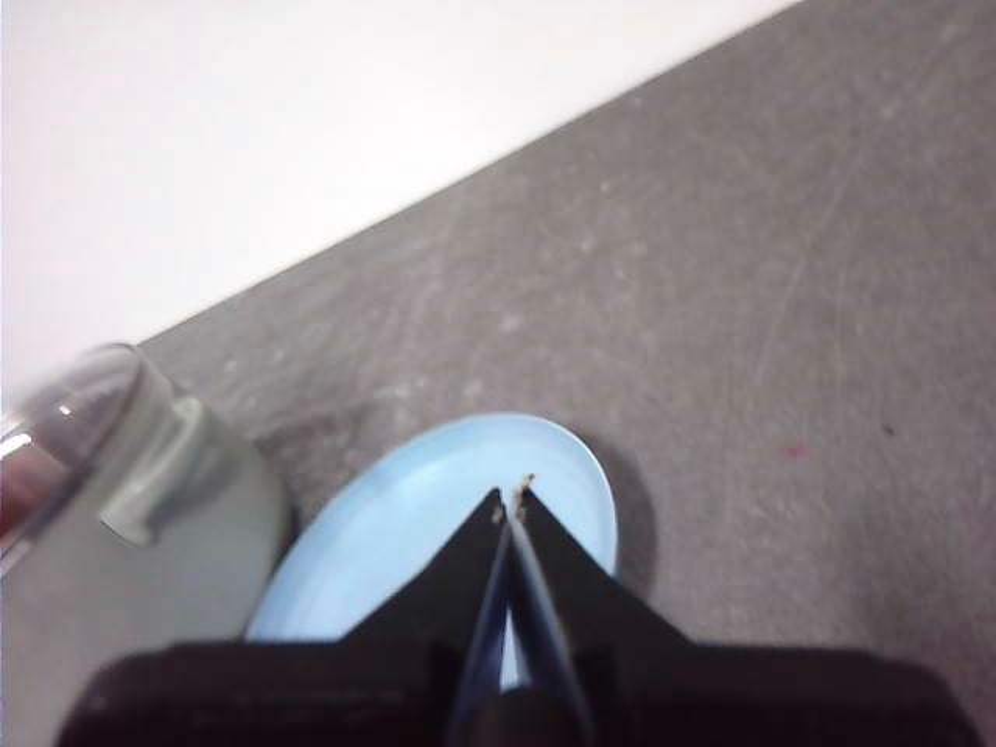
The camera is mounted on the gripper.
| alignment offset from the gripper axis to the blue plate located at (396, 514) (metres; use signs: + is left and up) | +0.065, -0.149 |
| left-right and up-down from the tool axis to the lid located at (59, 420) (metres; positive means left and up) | +0.290, -0.122 |
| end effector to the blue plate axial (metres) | 0.229 |
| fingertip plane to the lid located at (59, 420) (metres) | 0.298 |
